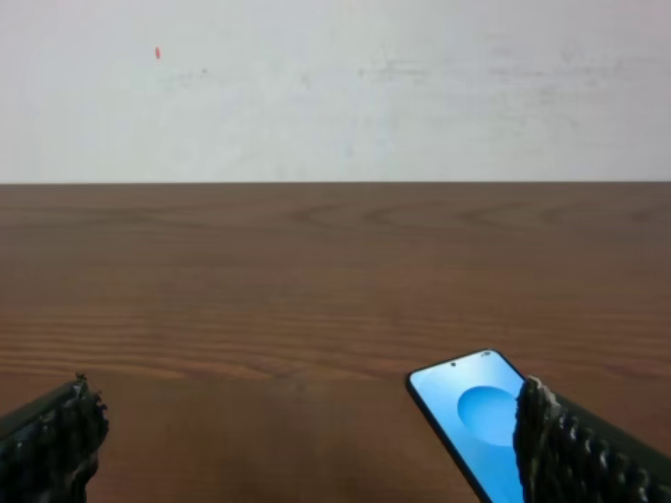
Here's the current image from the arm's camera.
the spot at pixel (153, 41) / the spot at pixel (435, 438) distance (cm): 51.2
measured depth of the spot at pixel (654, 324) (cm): 37.4
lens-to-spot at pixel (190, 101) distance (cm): 55.4
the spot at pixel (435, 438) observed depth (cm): 27.8
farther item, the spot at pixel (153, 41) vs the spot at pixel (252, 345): spot at pixel (153, 41)
